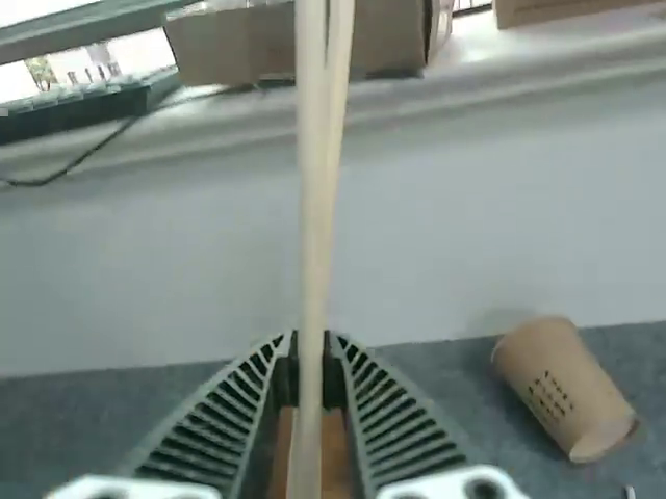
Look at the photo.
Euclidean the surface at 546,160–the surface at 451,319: 165 mm
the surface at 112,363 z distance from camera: 541 mm
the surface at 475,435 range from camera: 367 mm
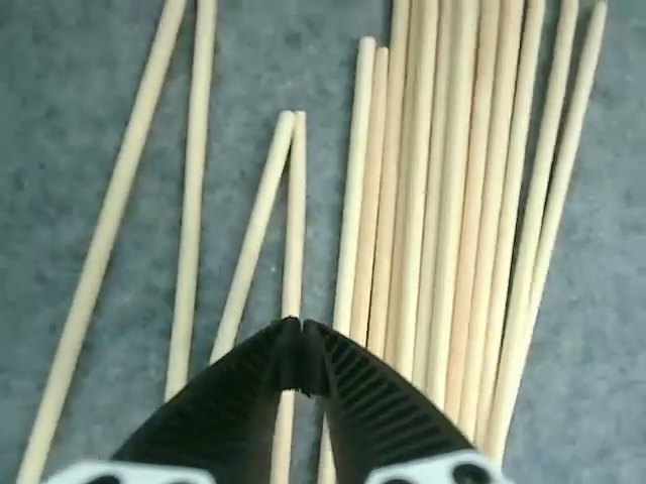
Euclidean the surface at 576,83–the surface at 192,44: 134 mm
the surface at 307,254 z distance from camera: 151 mm
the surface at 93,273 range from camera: 141 mm
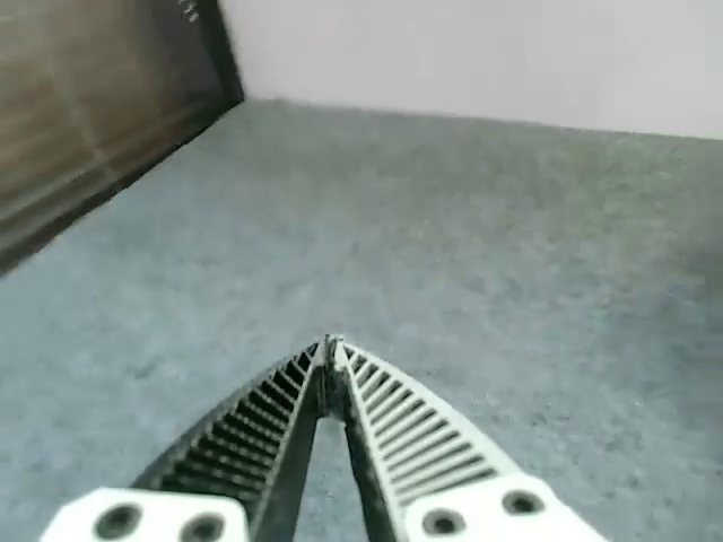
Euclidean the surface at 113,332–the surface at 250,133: 264 mm
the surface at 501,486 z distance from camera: 77 mm
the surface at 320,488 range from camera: 232 mm
